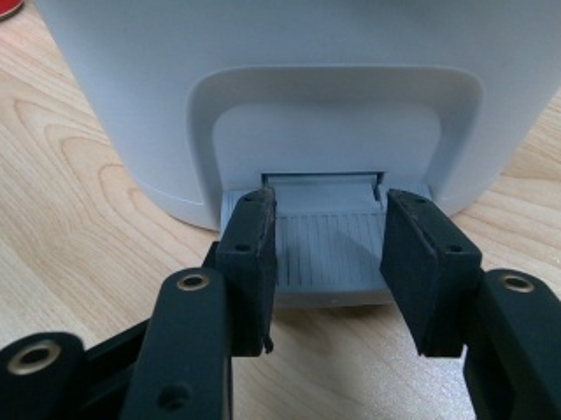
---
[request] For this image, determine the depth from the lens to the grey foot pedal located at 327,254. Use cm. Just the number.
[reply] 9.9
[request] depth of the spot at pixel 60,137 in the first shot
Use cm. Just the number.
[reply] 18.2
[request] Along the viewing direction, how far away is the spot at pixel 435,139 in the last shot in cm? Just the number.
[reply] 11.1
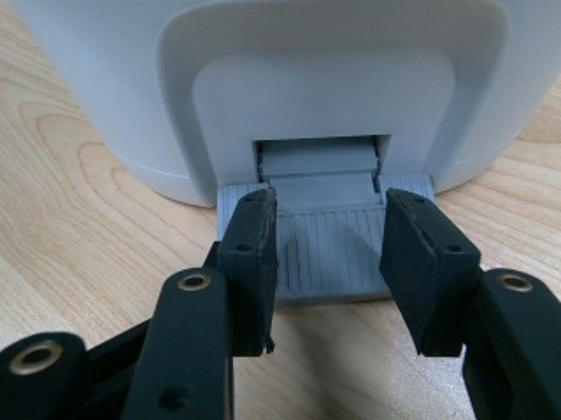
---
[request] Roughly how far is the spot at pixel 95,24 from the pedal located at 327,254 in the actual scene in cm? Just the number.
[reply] 7.0
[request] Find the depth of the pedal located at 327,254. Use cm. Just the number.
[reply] 9.7
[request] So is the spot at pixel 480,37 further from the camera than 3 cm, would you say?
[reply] yes
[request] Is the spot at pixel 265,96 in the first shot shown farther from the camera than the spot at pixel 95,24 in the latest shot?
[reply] yes
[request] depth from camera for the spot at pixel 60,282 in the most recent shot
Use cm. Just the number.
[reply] 12.3
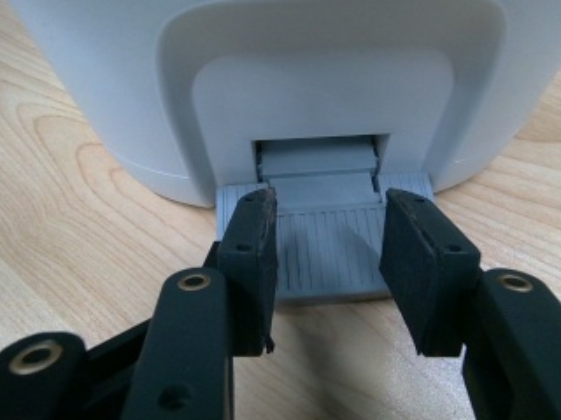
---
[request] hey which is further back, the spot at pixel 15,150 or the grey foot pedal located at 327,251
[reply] spot at pixel 15,150
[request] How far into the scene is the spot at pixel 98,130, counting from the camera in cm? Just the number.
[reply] 11.1
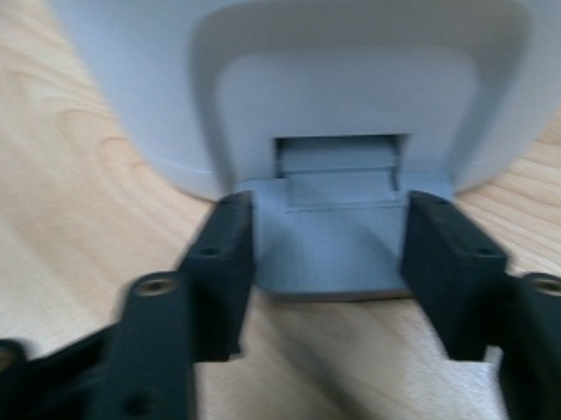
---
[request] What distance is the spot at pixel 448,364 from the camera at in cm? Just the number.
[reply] 10.3
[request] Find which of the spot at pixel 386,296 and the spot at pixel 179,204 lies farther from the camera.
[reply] spot at pixel 179,204
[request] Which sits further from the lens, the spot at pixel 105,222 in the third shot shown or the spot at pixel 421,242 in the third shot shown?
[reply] spot at pixel 105,222 in the third shot shown
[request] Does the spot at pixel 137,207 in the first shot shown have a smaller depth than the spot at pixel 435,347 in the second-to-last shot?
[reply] no
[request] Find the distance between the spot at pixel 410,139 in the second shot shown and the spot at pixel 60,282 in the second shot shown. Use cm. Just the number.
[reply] 11.7
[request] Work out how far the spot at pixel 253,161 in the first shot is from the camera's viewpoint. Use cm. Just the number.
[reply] 11.3
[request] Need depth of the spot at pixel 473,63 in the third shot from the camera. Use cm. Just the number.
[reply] 8.5
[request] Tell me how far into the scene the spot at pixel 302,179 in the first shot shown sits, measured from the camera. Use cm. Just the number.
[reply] 11.5
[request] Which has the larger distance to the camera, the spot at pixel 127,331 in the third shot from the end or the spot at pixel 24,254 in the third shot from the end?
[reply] spot at pixel 24,254 in the third shot from the end
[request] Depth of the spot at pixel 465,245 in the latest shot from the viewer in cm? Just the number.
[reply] 6.9
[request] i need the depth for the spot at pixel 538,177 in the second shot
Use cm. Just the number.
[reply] 13.7
